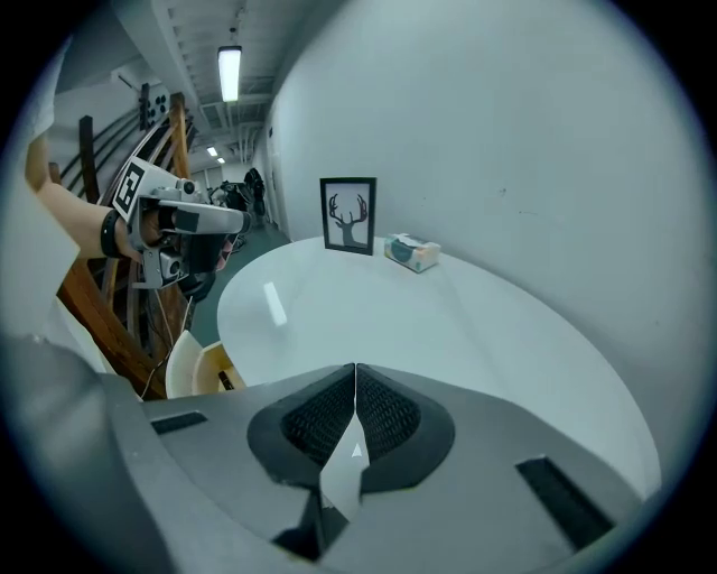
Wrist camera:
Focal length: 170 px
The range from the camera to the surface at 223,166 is 3.3 m.
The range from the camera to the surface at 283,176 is 1.9 m.
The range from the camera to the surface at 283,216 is 2.5 m.
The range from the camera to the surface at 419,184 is 0.5 m.
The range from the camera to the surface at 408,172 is 0.5 m.
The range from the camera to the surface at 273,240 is 2.8 m.
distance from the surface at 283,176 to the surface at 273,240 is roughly 1.2 m
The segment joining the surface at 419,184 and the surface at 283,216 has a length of 2.6 m.
